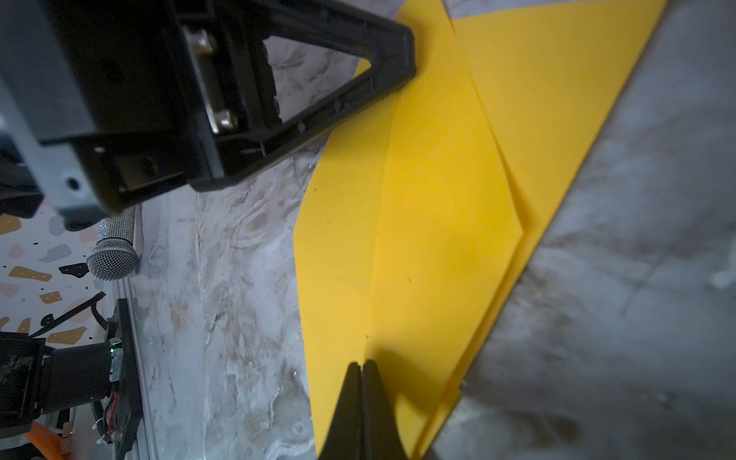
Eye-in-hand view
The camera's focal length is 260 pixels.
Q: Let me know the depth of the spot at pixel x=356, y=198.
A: ~4in
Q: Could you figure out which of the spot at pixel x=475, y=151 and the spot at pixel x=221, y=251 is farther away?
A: The spot at pixel x=221, y=251
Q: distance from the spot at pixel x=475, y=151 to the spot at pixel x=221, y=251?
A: ~7in
